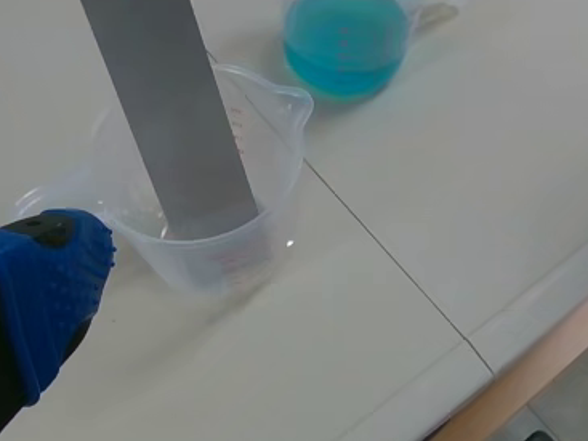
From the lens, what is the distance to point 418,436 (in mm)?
287

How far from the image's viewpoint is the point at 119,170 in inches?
11.73

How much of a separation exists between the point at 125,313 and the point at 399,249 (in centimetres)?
14.5

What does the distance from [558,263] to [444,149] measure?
0.296 feet

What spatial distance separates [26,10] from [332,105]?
217mm

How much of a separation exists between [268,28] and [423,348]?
0.759ft

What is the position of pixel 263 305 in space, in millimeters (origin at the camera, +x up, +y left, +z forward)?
(-43, 15, 318)

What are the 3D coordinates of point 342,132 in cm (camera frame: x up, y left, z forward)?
(5.2, -2.8, 37.2)

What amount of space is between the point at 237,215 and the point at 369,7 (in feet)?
0.424

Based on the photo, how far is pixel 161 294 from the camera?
1.053 feet

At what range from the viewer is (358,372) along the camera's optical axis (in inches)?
11.87

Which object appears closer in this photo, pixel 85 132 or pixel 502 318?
pixel 502 318

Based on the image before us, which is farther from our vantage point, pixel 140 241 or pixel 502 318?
pixel 502 318

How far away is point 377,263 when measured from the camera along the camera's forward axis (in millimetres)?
330

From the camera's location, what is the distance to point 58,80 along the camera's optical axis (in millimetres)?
390

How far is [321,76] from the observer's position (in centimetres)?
37.4

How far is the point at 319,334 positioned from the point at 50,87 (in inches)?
8.92

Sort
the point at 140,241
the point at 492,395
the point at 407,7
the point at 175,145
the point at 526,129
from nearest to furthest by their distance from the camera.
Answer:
the point at 140,241
the point at 175,145
the point at 407,7
the point at 526,129
the point at 492,395

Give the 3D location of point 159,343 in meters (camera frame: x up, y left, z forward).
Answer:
(-0.060, 0.065, 0.307)

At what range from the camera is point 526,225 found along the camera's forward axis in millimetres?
342

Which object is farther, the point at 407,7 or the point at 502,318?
the point at 407,7

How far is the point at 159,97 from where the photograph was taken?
10.91 inches

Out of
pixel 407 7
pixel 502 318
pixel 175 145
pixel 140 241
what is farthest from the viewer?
pixel 407 7
